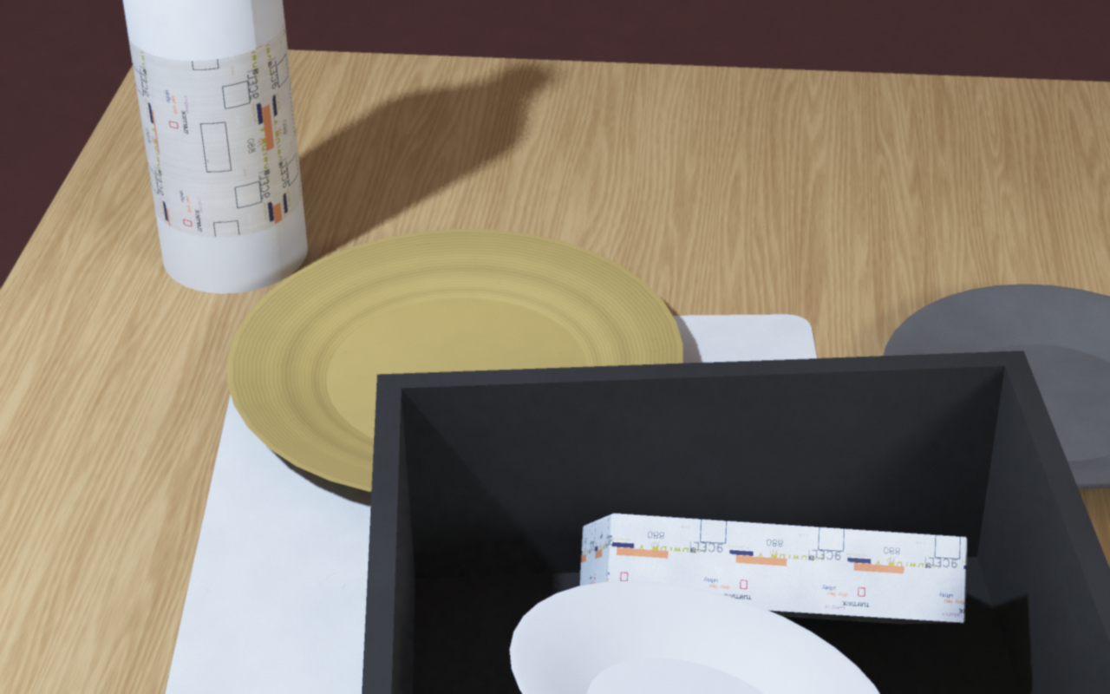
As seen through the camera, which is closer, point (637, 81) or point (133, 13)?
point (133, 13)

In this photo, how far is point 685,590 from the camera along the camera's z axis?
2.786 feet

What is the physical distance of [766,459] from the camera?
0.95 m

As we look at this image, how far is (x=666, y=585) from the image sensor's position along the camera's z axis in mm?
849

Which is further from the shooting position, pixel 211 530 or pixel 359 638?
pixel 211 530

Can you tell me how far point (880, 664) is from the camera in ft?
3.06

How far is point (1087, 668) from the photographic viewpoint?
2.656 feet

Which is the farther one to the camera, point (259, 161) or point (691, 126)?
point (691, 126)

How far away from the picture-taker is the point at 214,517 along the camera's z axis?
1.03 metres

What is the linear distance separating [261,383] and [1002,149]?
52.7 centimetres

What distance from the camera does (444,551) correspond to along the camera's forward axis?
975 mm

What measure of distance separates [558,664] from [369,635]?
75 mm

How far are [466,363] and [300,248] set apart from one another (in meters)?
0.15

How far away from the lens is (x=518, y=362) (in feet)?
3.70

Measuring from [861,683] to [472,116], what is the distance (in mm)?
651

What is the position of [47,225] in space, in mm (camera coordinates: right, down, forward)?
(-318, -76, 1260)

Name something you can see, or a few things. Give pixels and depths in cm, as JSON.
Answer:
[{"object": "plate", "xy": [427, 324], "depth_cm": 115.8}]

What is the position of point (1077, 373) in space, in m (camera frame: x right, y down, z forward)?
(0.289, 0.015, 1.113)
